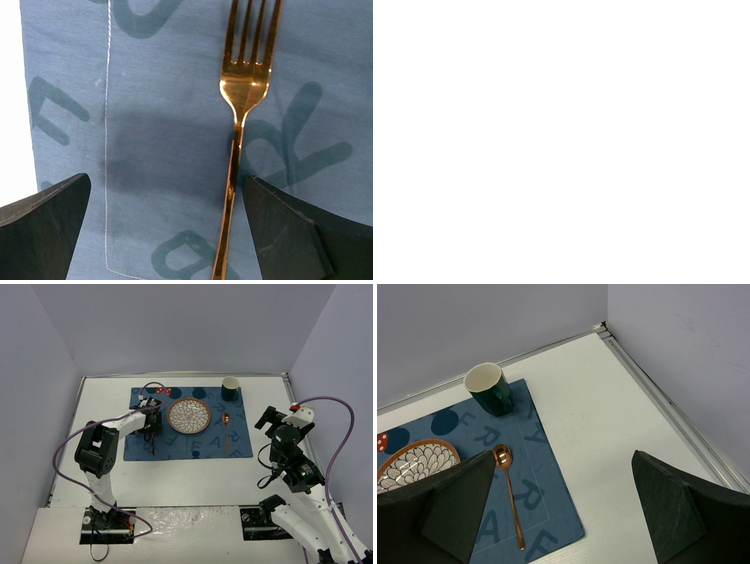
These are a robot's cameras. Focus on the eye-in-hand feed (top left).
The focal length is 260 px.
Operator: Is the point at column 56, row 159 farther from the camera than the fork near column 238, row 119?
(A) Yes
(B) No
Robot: (A)
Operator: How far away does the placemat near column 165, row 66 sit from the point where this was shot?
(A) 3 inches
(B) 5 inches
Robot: (B)
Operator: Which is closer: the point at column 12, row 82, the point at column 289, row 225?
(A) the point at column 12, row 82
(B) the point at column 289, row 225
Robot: (B)
